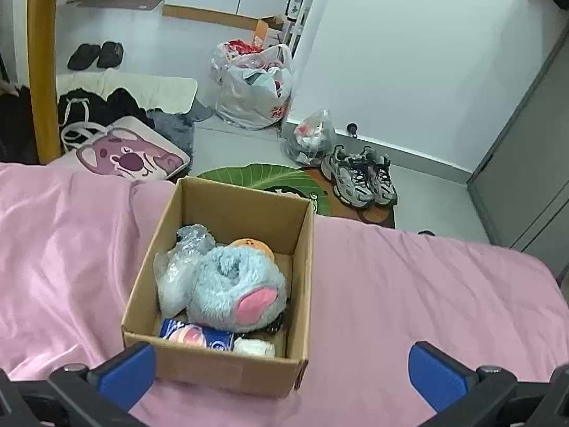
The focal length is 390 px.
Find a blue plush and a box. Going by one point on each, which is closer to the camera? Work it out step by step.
Blue plush: at (239, 294), depth ≈ 34.2 cm
Box: at (231, 211), depth ≈ 43.8 cm
Comparison: 34.2 < 43.8
Closer to the camera: blue plush
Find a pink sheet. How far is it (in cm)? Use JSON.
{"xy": [11, 268], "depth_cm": 37.7}
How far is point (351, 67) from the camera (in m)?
1.277
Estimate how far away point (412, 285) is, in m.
0.524
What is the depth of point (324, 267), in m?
0.508
